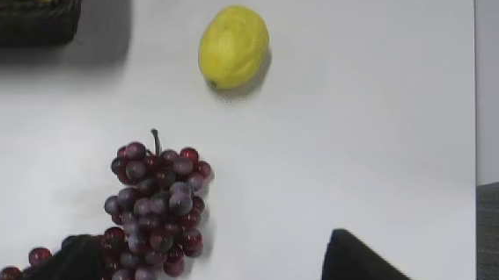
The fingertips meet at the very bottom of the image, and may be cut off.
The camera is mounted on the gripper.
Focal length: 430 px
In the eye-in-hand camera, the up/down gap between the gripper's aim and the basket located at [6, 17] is 4.6 centimeters up.
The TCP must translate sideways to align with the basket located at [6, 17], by 15.6 centimeters left.
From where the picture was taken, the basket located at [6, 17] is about 33.8 centimeters away.
